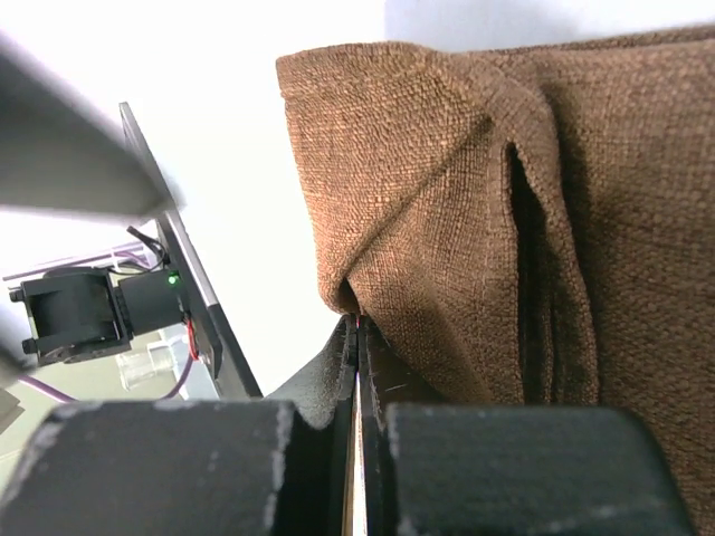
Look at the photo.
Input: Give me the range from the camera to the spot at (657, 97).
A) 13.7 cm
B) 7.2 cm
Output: B
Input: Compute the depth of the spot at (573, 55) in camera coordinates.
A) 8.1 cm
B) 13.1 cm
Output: A
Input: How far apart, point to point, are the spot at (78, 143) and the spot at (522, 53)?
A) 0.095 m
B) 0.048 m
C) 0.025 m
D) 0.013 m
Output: A
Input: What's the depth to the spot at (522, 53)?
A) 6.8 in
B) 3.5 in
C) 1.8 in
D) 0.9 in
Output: B
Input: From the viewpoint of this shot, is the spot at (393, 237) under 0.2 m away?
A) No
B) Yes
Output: B
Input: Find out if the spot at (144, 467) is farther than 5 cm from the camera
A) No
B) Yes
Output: A
